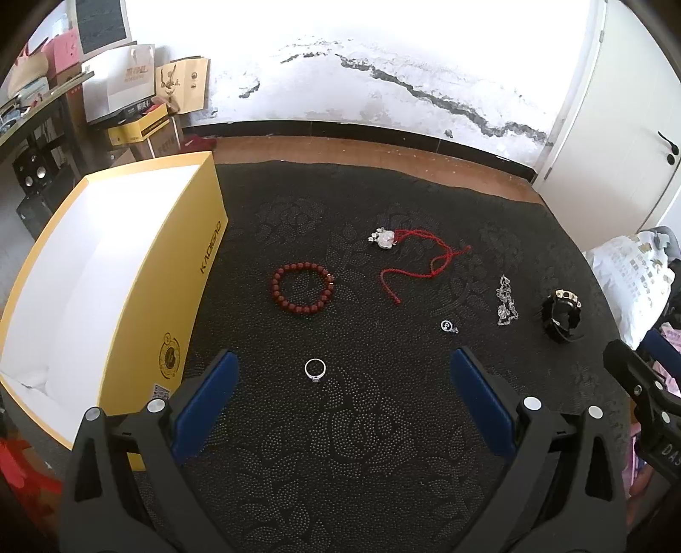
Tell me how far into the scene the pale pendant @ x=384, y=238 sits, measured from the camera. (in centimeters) 32.0
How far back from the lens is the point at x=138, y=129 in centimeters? 78.8
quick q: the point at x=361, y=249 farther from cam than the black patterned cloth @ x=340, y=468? yep
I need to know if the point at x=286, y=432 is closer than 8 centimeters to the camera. nope
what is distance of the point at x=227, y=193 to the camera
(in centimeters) 36.1
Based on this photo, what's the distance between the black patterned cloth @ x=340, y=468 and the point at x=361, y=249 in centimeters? 23.9
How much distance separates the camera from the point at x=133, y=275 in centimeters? 14.1
